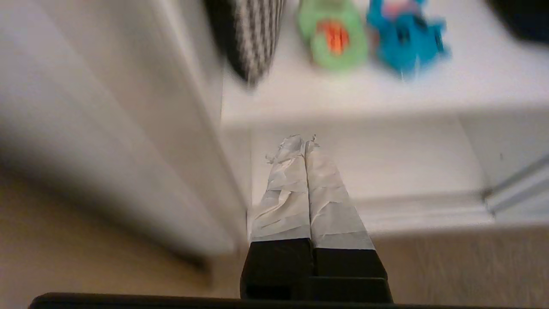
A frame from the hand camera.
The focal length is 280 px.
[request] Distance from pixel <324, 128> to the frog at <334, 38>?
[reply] 52.9 cm
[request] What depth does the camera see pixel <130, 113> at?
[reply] 30.9 cm
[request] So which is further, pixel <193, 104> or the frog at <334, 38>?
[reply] The frog at <334, 38>
